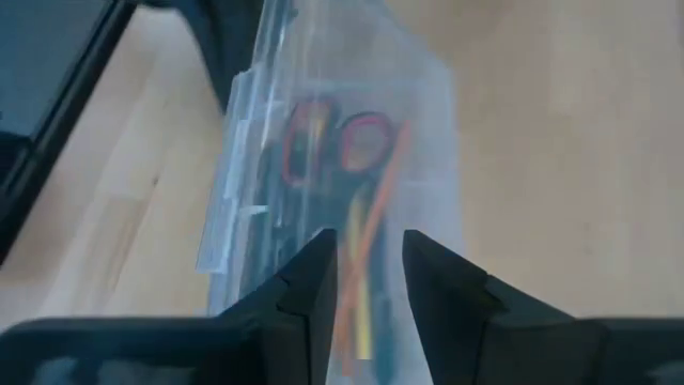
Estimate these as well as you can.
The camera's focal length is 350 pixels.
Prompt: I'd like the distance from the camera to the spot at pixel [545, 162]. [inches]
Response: 9.4 inches.

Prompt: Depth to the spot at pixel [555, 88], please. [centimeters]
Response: 25.9 centimeters.

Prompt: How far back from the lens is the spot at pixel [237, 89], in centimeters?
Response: 22.3 centimeters.

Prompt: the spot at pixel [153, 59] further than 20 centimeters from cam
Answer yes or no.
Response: Yes.

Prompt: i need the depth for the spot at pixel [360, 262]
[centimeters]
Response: 22.4 centimeters.

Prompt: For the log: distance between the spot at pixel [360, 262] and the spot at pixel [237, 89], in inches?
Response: 5.4 inches.

